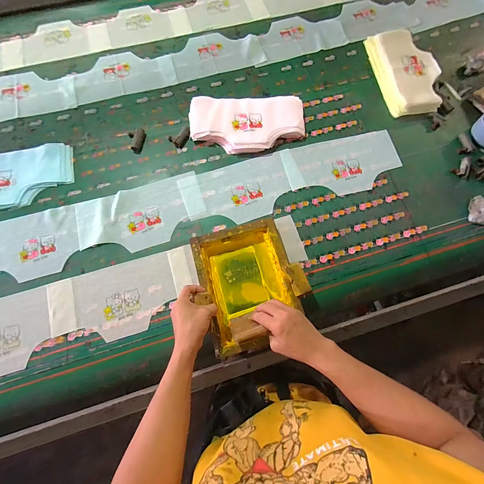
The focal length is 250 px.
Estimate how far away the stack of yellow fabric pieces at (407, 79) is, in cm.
74.7
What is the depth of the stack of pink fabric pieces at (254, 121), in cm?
68.7
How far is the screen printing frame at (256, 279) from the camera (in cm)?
55.7
